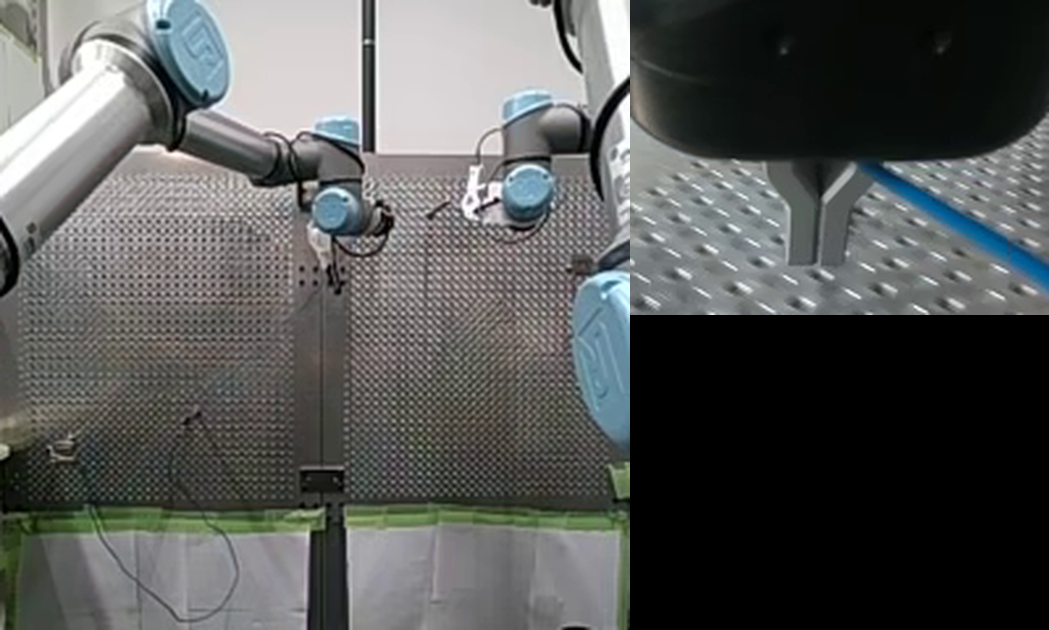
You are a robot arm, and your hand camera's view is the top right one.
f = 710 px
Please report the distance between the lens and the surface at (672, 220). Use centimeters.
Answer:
25.0
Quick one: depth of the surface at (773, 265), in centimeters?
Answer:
22.4
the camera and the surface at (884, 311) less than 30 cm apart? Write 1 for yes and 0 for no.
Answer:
1
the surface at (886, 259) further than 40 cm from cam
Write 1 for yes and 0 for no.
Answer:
0
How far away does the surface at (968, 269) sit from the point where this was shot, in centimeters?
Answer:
23.6
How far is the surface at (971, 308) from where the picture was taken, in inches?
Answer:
8.3
